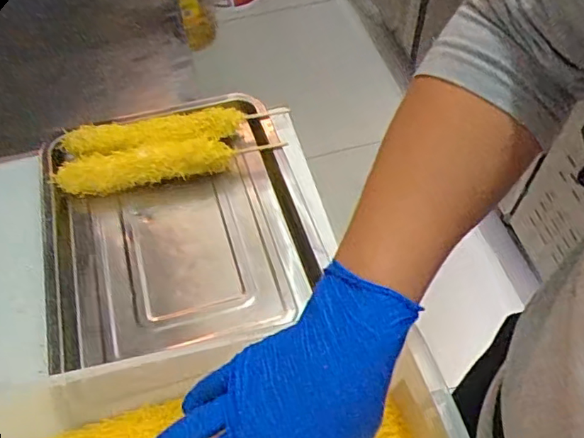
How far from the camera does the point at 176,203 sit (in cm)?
59.0

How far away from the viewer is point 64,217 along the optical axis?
1.797ft

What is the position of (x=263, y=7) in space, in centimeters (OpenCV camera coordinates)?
(-12.3, -90.4, 232.4)

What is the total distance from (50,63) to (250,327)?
0.519m

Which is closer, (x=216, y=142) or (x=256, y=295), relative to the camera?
(x=256, y=295)

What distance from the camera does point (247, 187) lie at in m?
0.589

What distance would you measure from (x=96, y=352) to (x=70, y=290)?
8.0 cm

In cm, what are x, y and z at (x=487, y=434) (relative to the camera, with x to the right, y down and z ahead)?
(12.6, 13.8, 34.8)

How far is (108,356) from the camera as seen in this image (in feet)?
1.537

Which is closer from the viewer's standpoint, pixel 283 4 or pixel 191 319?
pixel 191 319

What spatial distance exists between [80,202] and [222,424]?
1.025ft

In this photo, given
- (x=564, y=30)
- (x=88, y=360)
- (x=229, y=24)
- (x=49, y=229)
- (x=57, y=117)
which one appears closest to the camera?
(x=564, y=30)

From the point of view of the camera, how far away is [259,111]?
0.637 meters

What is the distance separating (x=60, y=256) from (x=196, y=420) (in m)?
0.255

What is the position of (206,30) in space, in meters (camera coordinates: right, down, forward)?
(-0.321, -0.710, 2.043)

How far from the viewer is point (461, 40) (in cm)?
31.2

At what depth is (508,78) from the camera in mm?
294

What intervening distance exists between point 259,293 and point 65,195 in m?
0.228

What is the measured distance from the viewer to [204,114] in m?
0.609

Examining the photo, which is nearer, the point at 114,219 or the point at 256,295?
the point at 256,295

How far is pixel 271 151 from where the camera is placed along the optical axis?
603 millimetres

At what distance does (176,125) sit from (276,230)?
163 mm

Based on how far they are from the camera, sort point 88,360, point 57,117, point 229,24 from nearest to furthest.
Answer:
point 88,360 < point 57,117 < point 229,24
